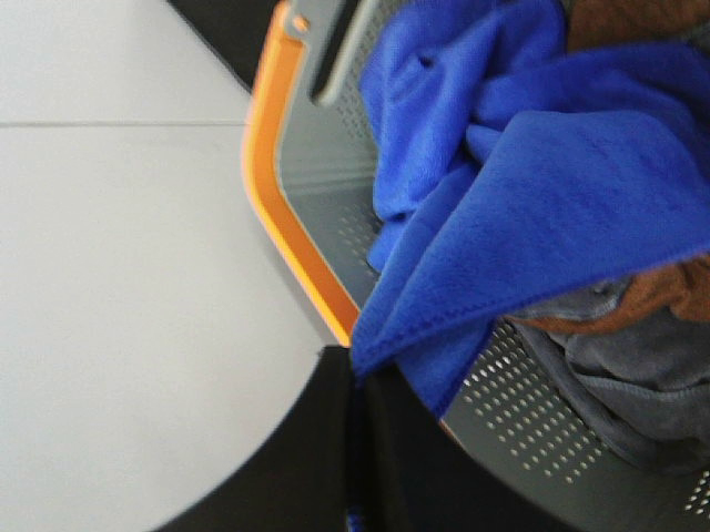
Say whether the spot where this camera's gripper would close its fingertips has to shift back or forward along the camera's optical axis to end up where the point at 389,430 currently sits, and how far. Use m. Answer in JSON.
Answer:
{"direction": "back", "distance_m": 0.038}

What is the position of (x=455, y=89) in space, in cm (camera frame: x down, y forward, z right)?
(-10.2, 36.5, 6.8)

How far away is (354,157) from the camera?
1.499 feet

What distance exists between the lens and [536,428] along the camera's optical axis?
366 mm

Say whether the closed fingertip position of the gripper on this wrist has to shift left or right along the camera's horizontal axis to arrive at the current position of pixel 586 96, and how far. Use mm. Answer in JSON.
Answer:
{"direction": "right", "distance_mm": 145}

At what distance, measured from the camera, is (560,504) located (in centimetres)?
32.6

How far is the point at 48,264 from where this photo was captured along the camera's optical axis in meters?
0.41

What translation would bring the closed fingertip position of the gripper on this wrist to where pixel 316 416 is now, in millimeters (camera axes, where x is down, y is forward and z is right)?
(-4, -34, -6)

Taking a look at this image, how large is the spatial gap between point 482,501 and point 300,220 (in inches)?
14.07

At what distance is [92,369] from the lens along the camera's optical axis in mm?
372

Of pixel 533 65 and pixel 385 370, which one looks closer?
pixel 385 370

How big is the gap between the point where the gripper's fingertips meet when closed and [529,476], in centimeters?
26.3

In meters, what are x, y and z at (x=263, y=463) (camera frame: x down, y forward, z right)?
(0.030, 0.073, -0.012)

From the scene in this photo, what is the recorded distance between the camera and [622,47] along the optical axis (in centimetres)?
33.3

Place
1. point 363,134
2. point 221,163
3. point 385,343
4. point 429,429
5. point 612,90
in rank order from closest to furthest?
point 429,429
point 385,343
point 612,90
point 363,134
point 221,163

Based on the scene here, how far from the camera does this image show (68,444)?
0.34 m

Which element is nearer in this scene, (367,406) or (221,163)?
(367,406)

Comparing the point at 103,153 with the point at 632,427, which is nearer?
the point at 632,427

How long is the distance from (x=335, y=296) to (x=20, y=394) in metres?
0.20

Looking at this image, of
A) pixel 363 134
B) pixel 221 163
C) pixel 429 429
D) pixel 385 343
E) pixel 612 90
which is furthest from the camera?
pixel 221 163

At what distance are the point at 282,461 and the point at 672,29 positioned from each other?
1.176ft

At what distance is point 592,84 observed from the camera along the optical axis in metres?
0.34

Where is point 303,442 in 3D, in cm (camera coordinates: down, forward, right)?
(2.9, 7.9, -0.7)

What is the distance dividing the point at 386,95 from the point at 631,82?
0.16m

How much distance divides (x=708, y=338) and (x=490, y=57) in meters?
0.22

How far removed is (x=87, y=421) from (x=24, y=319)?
8.5 cm

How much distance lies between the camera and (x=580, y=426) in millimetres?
385
